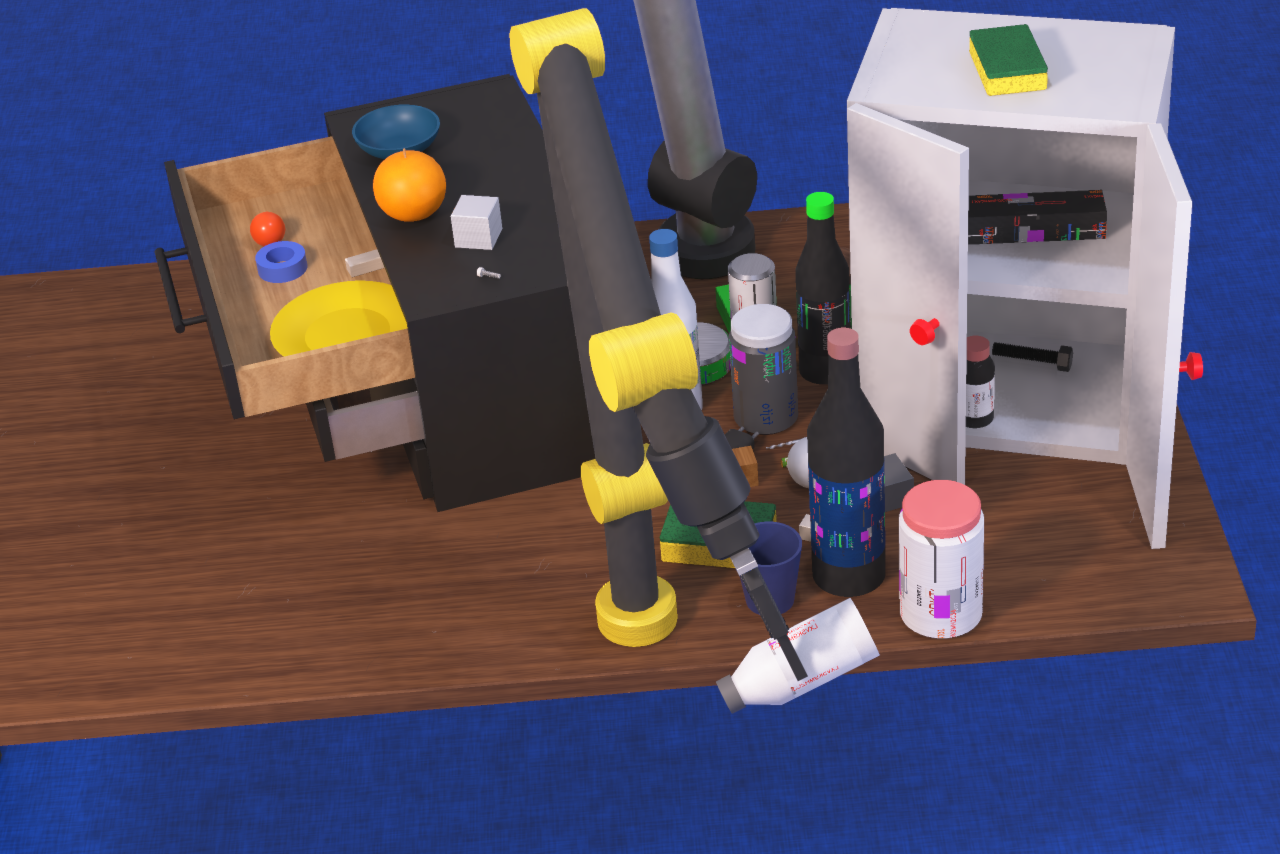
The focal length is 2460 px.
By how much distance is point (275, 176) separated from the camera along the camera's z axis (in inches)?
113.03

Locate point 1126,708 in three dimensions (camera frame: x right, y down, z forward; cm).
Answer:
(71.2, 41.2, 359.4)

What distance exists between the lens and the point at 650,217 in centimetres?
473.1

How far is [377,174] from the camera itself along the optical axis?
263.9cm

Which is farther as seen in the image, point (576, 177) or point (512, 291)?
point (512, 291)

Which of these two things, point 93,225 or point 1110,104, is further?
point 93,225

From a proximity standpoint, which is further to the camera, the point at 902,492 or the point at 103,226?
the point at 103,226

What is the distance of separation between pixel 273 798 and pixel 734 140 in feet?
6.24

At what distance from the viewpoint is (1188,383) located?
4198 mm

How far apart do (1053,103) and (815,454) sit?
1.380ft

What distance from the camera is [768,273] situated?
275.6cm

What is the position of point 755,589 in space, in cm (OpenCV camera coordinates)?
(9.1, 12.9, 194.4)

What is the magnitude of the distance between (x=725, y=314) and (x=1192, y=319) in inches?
66.72

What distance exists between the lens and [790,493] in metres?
2.65

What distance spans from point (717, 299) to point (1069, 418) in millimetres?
465

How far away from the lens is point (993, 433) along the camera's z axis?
2683mm

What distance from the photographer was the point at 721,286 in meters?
2.92
